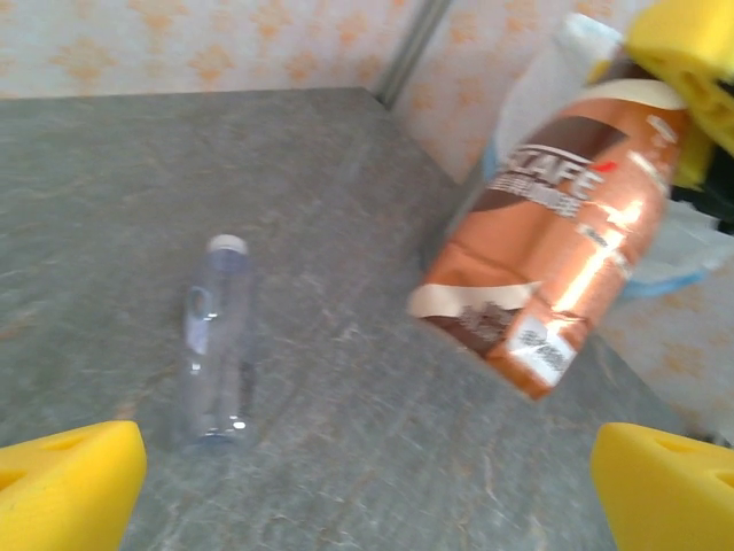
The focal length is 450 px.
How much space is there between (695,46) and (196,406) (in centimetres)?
30.6

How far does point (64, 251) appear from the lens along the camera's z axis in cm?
36.6

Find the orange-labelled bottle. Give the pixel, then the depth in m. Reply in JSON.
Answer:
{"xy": [562, 242], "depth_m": 0.142}

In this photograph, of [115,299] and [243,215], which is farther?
[243,215]

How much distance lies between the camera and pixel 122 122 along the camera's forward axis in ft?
1.58

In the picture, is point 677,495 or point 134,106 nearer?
point 677,495

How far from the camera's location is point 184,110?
1.762 feet

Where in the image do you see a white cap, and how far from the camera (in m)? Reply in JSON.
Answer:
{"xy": [228, 243], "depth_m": 0.388}

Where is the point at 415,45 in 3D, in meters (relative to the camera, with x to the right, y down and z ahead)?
(0.089, -0.379, 0.736)

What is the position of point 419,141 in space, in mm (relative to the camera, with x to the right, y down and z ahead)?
(104, -242, 811)

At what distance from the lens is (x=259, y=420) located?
352 mm

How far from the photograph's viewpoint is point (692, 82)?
5.87 inches

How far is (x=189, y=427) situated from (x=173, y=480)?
1.82 inches

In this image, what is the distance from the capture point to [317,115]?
2.159ft

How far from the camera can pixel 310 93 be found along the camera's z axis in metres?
0.69

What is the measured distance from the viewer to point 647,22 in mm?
155

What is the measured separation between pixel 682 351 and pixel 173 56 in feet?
2.47

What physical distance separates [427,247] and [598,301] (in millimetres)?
424

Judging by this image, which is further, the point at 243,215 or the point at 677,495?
the point at 243,215
